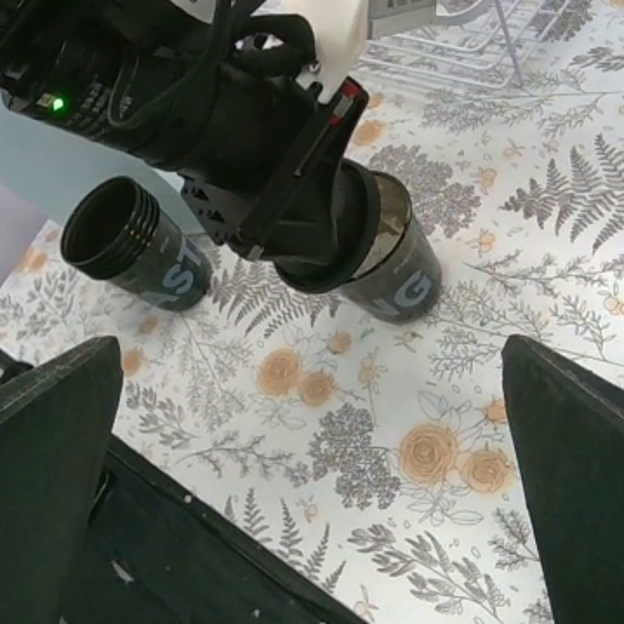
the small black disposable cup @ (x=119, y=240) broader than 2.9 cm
yes
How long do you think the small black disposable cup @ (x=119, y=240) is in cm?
13.6
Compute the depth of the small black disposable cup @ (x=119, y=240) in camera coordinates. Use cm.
55.2
